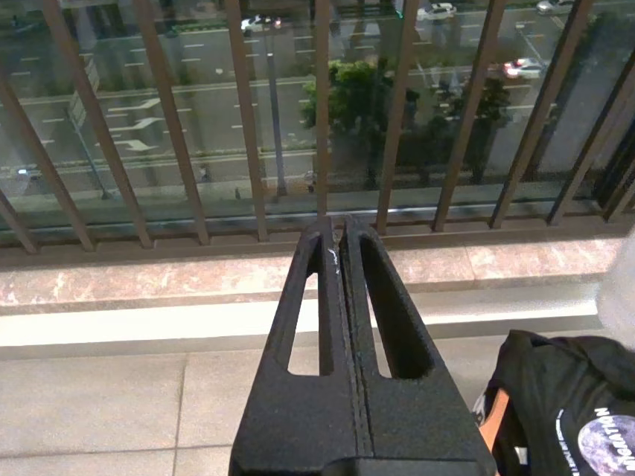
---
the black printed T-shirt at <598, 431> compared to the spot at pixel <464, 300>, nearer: the black printed T-shirt at <598, 431>
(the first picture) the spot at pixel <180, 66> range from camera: 0.739 metres
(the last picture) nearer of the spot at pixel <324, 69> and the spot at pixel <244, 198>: the spot at pixel <324, 69>
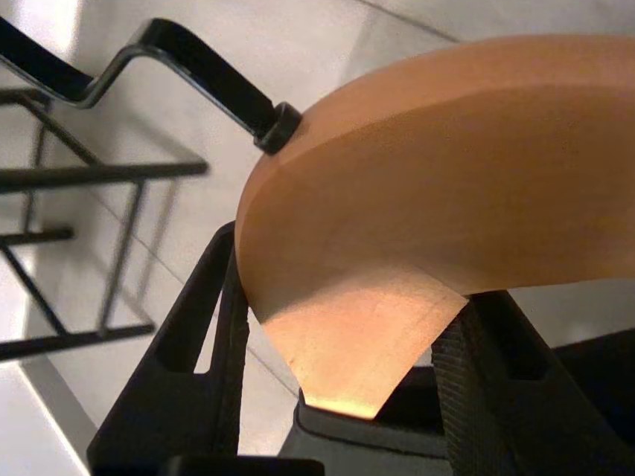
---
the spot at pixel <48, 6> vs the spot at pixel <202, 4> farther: the spot at pixel <48, 6>
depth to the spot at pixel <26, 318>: 1.394 metres
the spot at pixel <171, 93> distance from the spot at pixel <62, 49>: 0.343 metres
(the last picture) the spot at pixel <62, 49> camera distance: 1.110 metres
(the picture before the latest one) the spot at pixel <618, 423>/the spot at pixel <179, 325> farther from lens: the spot at pixel <179, 325>
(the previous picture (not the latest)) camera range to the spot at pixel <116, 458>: 1.044 metres
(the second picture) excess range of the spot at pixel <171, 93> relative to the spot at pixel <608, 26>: 0.502 metres
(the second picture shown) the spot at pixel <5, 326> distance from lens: 1.355 metres
